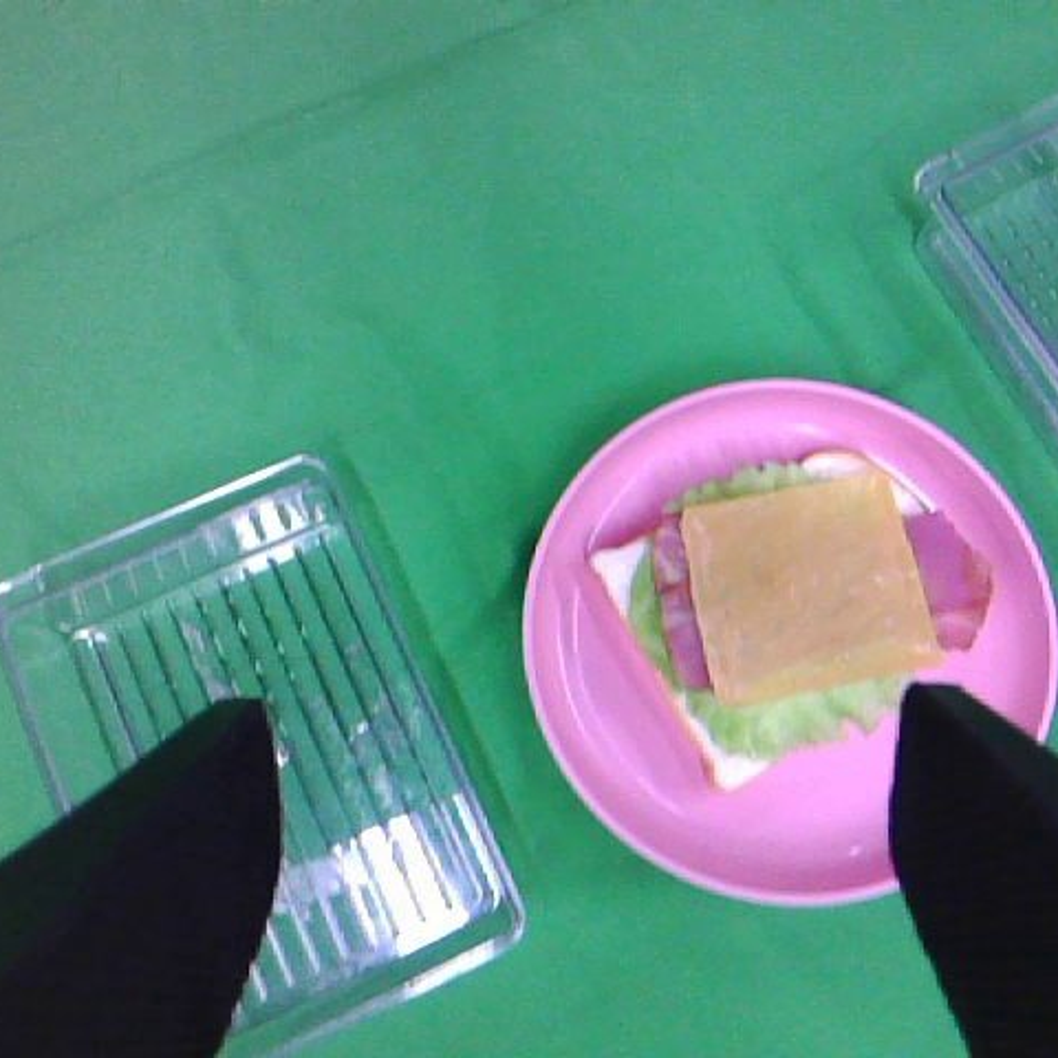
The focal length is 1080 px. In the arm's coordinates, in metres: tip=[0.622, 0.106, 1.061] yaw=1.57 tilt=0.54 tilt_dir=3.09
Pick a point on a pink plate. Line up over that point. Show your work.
Pink plate: pixel (796, 836)
Going straight down, the gripper lands at: (535, 701)
Error right in the picture ≈ 0.105 m
Error up in the picture ≈ -0.051 m
Picture right, in the arm's axes = (cos(yaw), sin(yaw)) = (cos(1.57), sin(1.57)) = (0.001, 1.000)
Picture up, in the arm's axes = (-sin(yaw), cos(yaw)) = (-1.000, 0.001)
Move = error right · picture right + error up · picture up = 0.105 · (0.001, 1.000) + (-0.051) · (-1.000, 0.001) = (0.051, 0.105) m
New position = tip + move = (0.622, 0.106) + (0.051, 0.105) = (0.673, 0.211) m
Distance to move = √(0.051² + 0.105²) = 0.117 m
Lined up already (within 0.02 m)? 0.117 ≥ 0.02, so no
